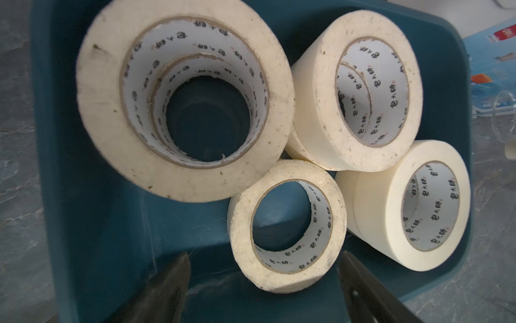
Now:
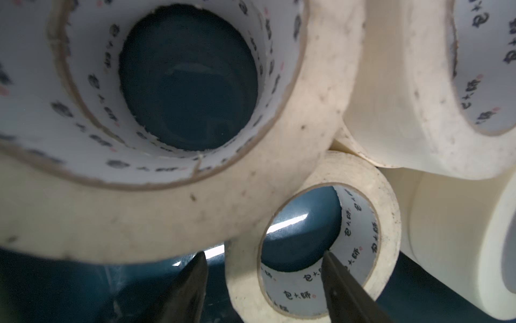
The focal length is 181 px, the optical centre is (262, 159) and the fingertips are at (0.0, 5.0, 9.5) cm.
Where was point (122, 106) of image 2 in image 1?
[168, 134]
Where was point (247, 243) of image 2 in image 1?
[244, 216]
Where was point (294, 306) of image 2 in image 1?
[276, 267]
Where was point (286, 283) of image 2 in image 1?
[271, 256]
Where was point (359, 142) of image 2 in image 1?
[311, 153]
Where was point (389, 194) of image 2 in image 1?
[335, 187]
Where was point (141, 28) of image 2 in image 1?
[180, 89]
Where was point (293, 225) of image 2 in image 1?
[276, 216]
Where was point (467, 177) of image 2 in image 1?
[363, 169]
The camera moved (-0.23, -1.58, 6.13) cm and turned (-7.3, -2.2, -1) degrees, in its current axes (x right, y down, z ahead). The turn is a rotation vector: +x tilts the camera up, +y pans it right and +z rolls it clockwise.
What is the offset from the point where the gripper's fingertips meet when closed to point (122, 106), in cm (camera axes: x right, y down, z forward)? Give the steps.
Same point in image 1: (168, 134)
Lens distortion: small
Corrected for the turn = (168, 134) rotated by (7.3, 2.2, 1) degrees = (175, 109)
Parallax in x = 175 − 122 = 53 px
Pixels from centre = 175 − 262 = -87 px
Depth = (focal length × move right − pixels from centre × move ahead) ÷ parallax = (181 × (-0.23) − (-87) × 6.13) ÷ 53 = (-41.63 − (-533.31)) ÷ 53 = 491.68 ÷ 53 = 9.3 cm
Right of the camera ≈ -7.2 cm
Down from the camera ≈ -2.5 cm
Offset = (right, down, depth) − fingertips = (-7.2, -2.5, 9.3) − (0.0, 5.0, 9.5) = (-7.2, -7.5, -0.2) cm
If I closed now, would that point be between the fingertips? no
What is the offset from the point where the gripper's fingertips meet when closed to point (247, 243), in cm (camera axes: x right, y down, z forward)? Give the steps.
Same point in image 1: (244, 216)
Lens distortion: small
Corrected for the turn = (244, 216) rotated by (7.3, 2.2, 1) degrees = (251, 191)
Parallax in y = 191 − 243 = -52 px
Pixels from centre = 191 − 159 = 32 px
Depth = (focal length × move down − pixels from centre × move ahead) ÷ parallax = (181 × (-1.58) − 32 × 6.13) ÷ (-52) = (-285.98 − 196.16) ÷ (-52) = -482.14 ÷ (-52) = 9.3 cm
Right of the camera ≈ -0.7 cm
Down from the camera ≈ 4.0 cm
Offset = (right, down, depth) − fingertips = (-0.7, 4.0, 9.3) − (0.0, 5.0, 9.5) = (-0.7, -1.0, -0.2) cm
If I closed now, would that point be between the fingertips? maybe
